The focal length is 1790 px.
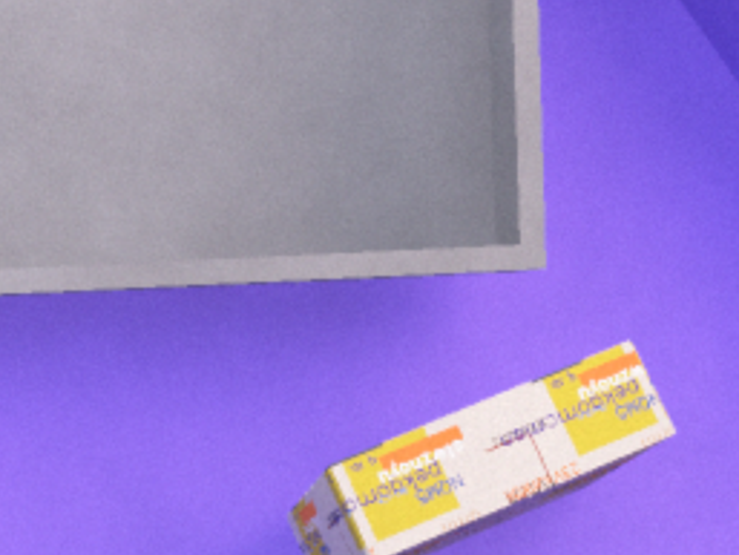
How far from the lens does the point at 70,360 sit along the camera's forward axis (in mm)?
513

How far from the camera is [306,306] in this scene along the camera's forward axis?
528 millimetres

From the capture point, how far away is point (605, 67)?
580mm

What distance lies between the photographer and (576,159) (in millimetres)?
562

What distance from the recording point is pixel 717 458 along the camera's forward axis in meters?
0.514
